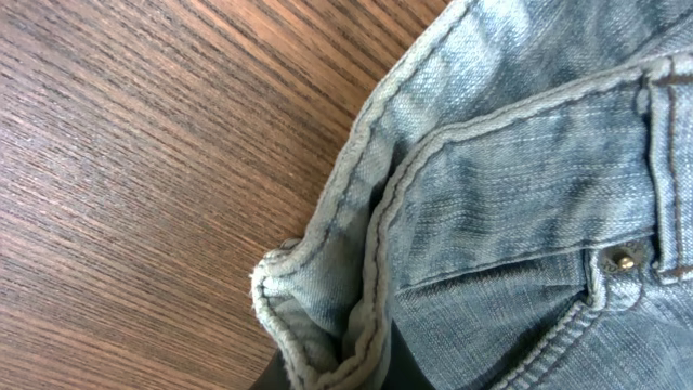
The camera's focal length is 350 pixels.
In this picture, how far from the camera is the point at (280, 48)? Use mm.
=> 74
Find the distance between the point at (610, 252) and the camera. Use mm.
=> 95
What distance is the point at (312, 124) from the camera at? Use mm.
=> 81
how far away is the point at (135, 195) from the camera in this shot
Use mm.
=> 83
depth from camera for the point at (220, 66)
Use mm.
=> 74
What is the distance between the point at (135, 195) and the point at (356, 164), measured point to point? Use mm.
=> 53
